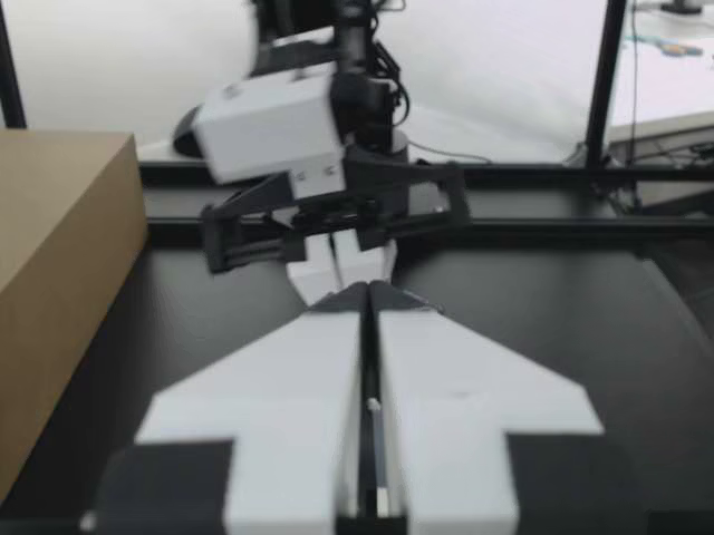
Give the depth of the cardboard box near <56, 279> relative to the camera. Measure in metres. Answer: Depth: 0.535m.
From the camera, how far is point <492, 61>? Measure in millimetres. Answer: Its depth is about 1017mm.
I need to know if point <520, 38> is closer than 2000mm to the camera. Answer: yes
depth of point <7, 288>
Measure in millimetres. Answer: Point <7, 288> sits about 456mm away.
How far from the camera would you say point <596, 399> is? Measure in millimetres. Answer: Roughly 558mm from the viewpoint.
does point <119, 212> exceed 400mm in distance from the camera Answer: yes
